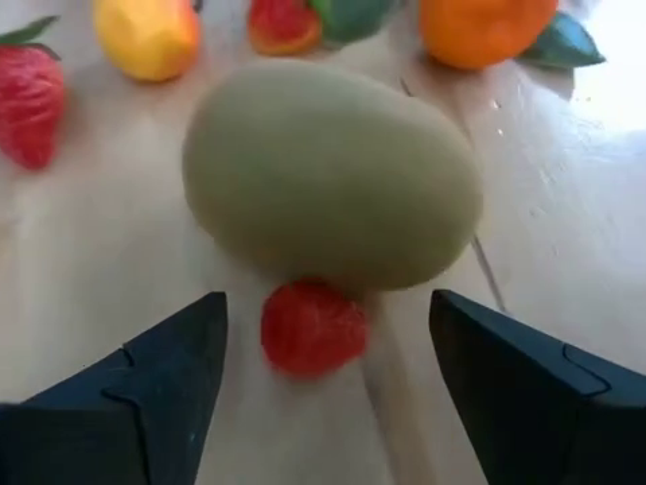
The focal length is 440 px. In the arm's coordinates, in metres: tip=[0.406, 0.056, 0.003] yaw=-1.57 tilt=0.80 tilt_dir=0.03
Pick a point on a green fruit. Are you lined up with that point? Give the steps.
Green fruit: pixel (331, 179)
Where the gripper would land if it went straight down: (338, 316)
Error right in the picture: about -0.002 m
Error up in the picture: about 0.021 m
Picture right, in the arm's axes = (cos(yaw), sin(yaw)) = (cos(-1.57), sin(-1.57)) = (0.001, -1.000)
Picture up, in the arm's axes = (-sin(yaw), cos(yaw)) = (1.000, 0.001)
Move = error right * picture right + error up * picture up = -0.002 * (0.001, -1.000) + 0.021 * (1.000, 0.001) = (0.021, 0.002) m
Goal = tip + move = (0.406, 0.056) + (0.021, 0.002) = (0.427, 0.058) m
Distance to move = sqrt(0.021^2 + 0.002^2) = 0.021 m
Lined up (within 0.02 m)? 0.021 >= 0.02, so no
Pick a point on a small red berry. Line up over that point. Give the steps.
Small red berry: pixel (314, 321)
Where the gripper would land if it went straight down: (338, 316)
Error right in the picture: about -0.006 m
Error up in the picture: about -0.003 m
Picture right, in the arm's axes = (cos(yaw), sin(yaw)) = (cos(-1.57), sin(-1.57)) = (0.001, -1.000)
Picture up, in the arm's axes = (-sin(yaw), cos(yaw)) = (1.000, 0.001)
Move = error right * picture right + error up * picture up = -0.006 * (0.001, -1.000) + (-0.003) * (1.000, 0.001) = (-0.003, 0.006) m
Goal = tip + move = (0.406, 0.056) + (-0.003, 0.006) = (0.403, 0.062) m
Distance to move = sqrt((-0.003)^2 + 0.006^2) = 0.007 m
Lined up before moving (within 0.02 m)? 0.007 < 0.02, so yes
